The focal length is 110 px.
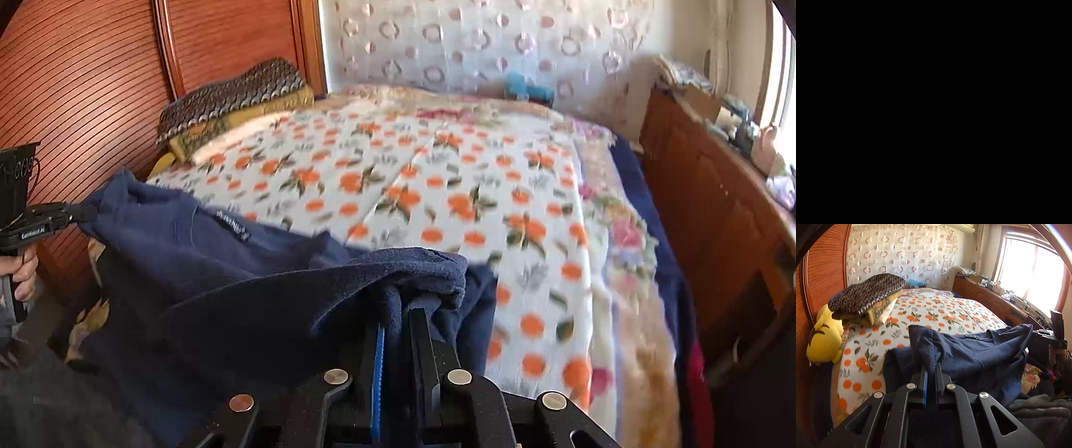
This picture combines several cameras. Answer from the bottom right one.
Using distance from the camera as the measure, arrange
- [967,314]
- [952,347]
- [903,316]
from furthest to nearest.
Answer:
[967,314] > [903,316] > [952,347]

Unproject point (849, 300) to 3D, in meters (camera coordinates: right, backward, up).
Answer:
(-0.245, -0.234, 0.118)

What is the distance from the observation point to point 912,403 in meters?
0.061

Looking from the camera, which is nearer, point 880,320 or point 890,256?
point 880,320

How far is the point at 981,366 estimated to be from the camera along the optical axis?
5.53 inches

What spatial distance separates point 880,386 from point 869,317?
0.177 meters

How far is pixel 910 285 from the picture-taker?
6.060 feet

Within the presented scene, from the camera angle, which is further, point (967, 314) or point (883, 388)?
point (967, 314)

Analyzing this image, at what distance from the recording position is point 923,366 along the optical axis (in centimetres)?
10.6

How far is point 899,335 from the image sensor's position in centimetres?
27.7

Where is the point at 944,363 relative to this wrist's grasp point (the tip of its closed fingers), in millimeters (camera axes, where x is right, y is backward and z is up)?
(17, -1, 5)

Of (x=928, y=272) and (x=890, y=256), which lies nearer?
(x=890, y=256)

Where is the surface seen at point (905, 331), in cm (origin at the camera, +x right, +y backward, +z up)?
(-7.2, -29.3, 2.4)

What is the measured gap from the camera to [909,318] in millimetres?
347

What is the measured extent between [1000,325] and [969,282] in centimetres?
168.2

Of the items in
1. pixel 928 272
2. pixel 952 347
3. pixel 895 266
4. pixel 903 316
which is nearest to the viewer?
pixel 952 347

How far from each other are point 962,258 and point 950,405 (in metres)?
2.619

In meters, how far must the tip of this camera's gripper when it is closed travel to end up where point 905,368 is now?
0.067

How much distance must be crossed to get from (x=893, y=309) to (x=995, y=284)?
190.8cm

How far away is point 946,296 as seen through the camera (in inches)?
53.20

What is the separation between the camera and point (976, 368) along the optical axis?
0.456ft

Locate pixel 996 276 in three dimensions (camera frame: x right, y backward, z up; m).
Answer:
(1.279, -1.548, 1.248)

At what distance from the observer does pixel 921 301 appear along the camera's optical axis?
0.467 m

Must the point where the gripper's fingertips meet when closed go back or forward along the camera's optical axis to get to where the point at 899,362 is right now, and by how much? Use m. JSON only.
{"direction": "forward", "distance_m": 0.057}

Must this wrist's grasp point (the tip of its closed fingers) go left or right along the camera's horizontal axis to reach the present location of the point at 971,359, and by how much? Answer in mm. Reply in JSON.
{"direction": "right", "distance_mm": 58}

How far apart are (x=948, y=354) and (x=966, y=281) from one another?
2.132 meters

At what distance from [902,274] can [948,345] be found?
2.123m
